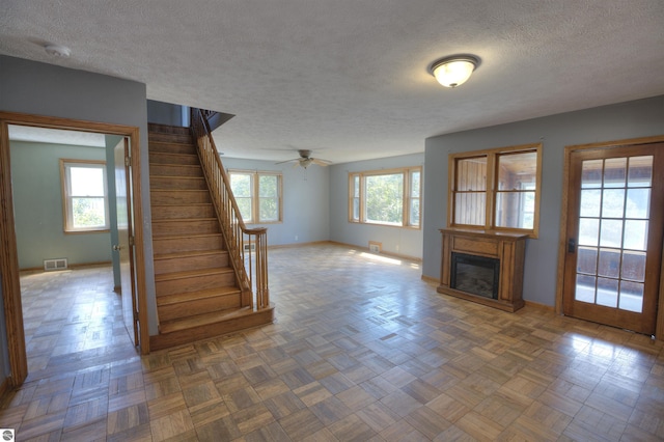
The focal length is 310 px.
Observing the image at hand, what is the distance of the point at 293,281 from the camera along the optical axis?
500 centimetres

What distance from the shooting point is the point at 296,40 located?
74.7 inches

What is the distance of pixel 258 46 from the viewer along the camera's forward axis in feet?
6.49

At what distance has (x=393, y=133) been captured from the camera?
181 inches

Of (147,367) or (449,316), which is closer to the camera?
(147,367)

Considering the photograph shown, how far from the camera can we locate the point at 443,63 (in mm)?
2150

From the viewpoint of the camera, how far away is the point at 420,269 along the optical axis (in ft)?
19.4

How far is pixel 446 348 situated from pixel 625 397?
1.21 m

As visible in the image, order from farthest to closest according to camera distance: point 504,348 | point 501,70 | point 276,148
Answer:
point 276,148 → point 504,348 → point 501,70

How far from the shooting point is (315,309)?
12.4 ft

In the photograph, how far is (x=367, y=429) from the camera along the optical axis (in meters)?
1.85

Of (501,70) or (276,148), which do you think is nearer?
(501,70)

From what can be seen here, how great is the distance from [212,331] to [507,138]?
13.9 feet

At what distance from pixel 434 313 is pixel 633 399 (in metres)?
1.78

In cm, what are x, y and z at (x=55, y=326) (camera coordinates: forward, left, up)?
(327, 296, -113)

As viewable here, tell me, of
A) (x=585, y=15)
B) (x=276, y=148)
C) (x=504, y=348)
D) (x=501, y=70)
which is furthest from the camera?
(x=276, y=148)

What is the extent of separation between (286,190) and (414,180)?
3.39 meters

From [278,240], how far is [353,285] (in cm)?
385

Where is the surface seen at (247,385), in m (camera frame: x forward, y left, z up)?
(2.28, 0.63, -1.23)

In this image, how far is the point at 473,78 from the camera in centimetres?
247

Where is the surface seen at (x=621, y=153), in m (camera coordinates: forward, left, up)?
(3.17, -3.01, 0.70)

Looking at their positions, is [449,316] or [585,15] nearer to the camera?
[585,15]

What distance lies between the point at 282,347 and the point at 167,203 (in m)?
2.30
